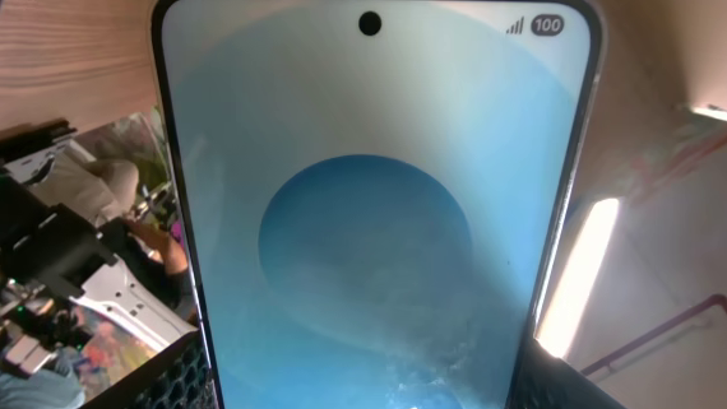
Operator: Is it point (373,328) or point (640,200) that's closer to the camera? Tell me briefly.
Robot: Looking at point (373,328) and point (640,200), the camera sits closer to point (373,328).
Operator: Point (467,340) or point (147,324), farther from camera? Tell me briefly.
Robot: Comparing point (147,324) and point (467,340), the more distant object is point (147,324).
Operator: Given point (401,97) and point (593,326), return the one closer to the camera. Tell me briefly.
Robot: Between point (401,97) and point (593,326), the lens is nearest to point (401,97).
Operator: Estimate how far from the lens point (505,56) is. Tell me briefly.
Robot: The distance between the lens and point (505,56) is 6.8 centimetres.
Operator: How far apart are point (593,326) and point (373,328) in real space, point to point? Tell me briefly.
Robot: The vector from point (593,326) to point (373,328) has a length of 264.8 centimetres.
